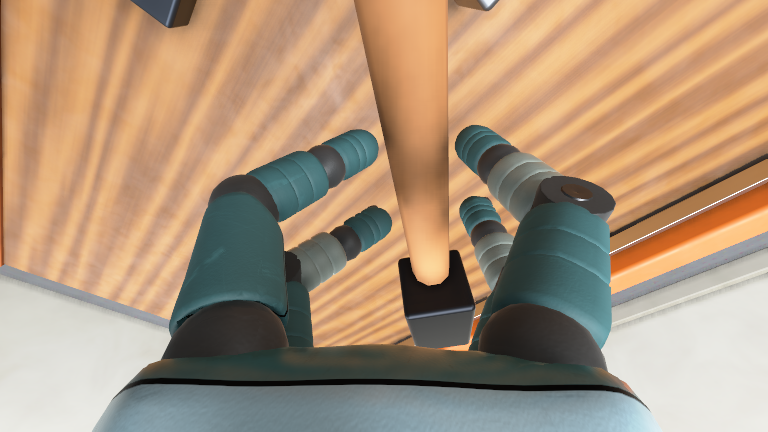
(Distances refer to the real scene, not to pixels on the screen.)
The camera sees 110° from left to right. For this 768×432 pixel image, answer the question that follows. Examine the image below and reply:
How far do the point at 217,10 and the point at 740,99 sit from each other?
696 millimetres

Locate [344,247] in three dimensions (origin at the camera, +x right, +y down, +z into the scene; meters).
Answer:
(-0.016, 0.013, 0.114)

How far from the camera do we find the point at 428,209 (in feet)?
0.446

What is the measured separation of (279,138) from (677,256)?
2.255 feet

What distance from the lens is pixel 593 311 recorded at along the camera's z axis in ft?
0.149

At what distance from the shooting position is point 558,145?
16.68 inches

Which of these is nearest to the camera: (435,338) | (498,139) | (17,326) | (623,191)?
(498,139)

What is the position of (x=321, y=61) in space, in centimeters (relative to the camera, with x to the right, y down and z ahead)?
(-8.1, -20.0, 35.4)

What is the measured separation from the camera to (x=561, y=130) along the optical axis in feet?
1.340

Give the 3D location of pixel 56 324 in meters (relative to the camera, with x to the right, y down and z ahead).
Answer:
(-2.475, 0.820, 2.063)

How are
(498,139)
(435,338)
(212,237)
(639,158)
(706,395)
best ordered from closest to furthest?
1. (212,237)
2. (498,139)
3. (435,338)
4. (639,158)
5. (706,395)

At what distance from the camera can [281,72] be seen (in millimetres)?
363

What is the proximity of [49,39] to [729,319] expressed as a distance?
3.100 m

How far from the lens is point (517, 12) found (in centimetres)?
31.9

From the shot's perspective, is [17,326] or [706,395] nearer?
[706,395]

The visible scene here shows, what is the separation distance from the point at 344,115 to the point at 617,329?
2763 millimetres

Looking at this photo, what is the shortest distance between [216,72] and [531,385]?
46.1 centimetres

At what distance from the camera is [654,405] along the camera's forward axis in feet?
5.867

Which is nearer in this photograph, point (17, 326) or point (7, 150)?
point (7, 150)

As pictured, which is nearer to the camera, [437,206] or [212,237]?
[212,237]

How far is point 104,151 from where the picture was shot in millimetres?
439

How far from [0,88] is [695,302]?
3.186 m

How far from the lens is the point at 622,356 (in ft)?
6.661
